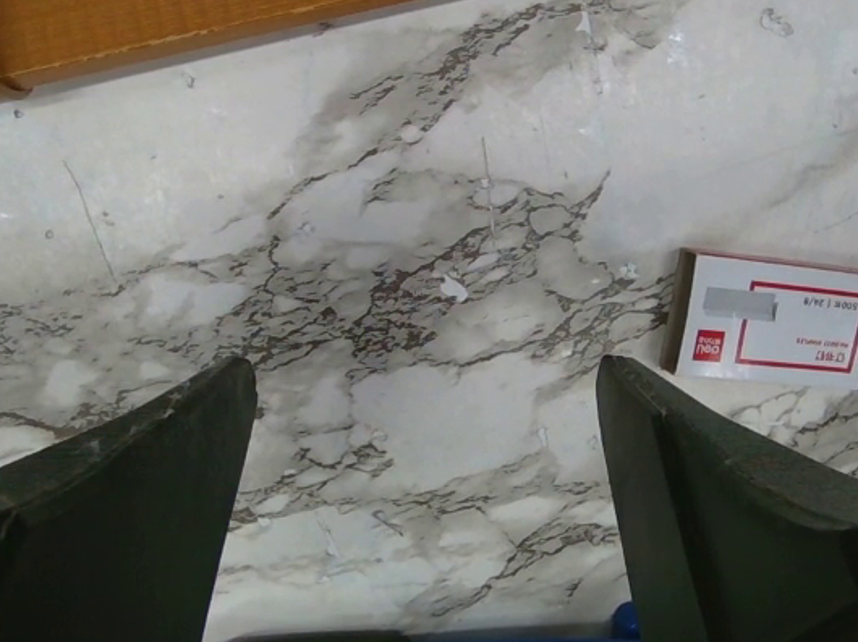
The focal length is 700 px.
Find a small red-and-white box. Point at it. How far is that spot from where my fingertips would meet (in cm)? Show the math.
Where the fingertips would meet: pixel (428, 371), depth ≈ 14.9 cm
Small red-and-white box: pixel (773, 322), depth ≈ 22.1 cm
Forward = object depth − fingertip depth = 22.1 − 14.9 = 7.2 cm
Right of the fingertips ≈ 10.5 cm
Down from the fingertips ≈ -0.6 cm
Straight-line distance = √(forward² + right² + down²) = √(7.2² + 10.5² + (-0.6)²) = 12.7 cm
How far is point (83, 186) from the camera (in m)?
0.186
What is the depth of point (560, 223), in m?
0.213
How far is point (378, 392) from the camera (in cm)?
21.2
